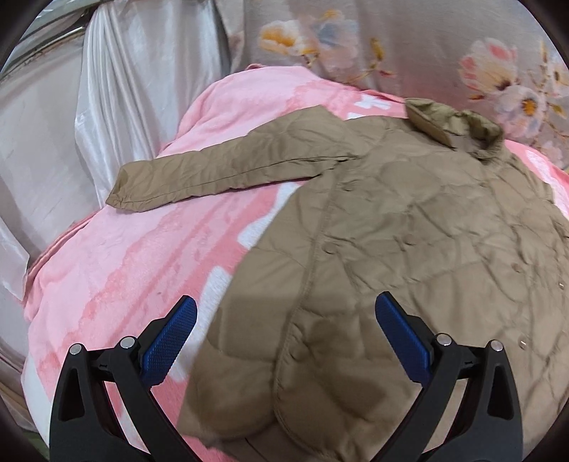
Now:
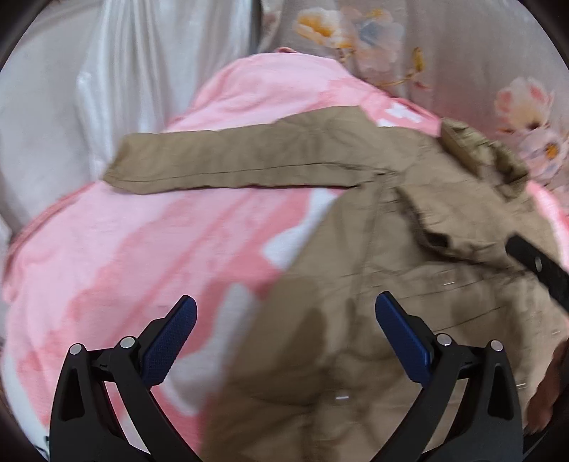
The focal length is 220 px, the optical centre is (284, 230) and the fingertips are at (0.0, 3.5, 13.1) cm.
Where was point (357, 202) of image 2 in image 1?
[318, 187]
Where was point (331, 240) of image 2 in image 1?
[289, 220]
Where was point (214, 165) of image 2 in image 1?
[198, 179]
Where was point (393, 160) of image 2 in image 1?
[354, 146]
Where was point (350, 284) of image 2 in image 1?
[307, 253]
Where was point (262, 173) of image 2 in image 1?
[236, 179]
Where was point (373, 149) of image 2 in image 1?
[333, 140]
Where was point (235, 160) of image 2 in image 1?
[214, 171]
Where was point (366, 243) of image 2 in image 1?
[323, 218]
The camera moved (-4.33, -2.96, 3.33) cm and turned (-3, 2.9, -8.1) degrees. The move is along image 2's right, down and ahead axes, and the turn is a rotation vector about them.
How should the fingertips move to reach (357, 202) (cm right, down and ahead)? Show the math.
Match in image 1: (318, 187)
Lens distortion: too large to triangulate
Estimated depth: about 22.0 cm
Right of the camera: about 7.7 cm
Down from the camera: about -3.0 cm
From the fingertips = (right, down, depth) - fingertips = (7.7, -3.0, 22.0) - (0.0, 3.5, 13.1) = (7.7, -6.5, 8.9) cm
Would the fingertips close on that exact spot? no
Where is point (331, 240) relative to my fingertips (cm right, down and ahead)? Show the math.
Match in image 1: (289, 220)
Lens distortion: small
Without the rotation = (289, 220) rotated by (3, -2.9, 8.1) degrees = (280, 208)
Parallax in x = 280 - 331 = -51 px
Pixels from centre = 280 - 284 = -4 px
Depth = (focal length * move right - pixels from centre * move ahead) / parallax = (220 * (-4.33) - (-4) * 3.33) / (-51) = (-952.6 - (-13.32)) / (-51) = -939.28 / (-51) = 18.4 cm
Right of the camera = (x - centre x) * depth / focal length = (331 - 284) * 18.4 / 220 = 3.9 cm
Down from the camera = (y - centre y) * depth / focal length = (240 - 230) * 18.4 / 220 = 0.8 cm
From the fingertips = (right, down, depth) - fingertips = (3.9, 0.8, 18.4) - (0.0, 3.5, 13.1) = (3.9, -2.7, 5.3) cm
Would the fingertips close on that exact spot? no
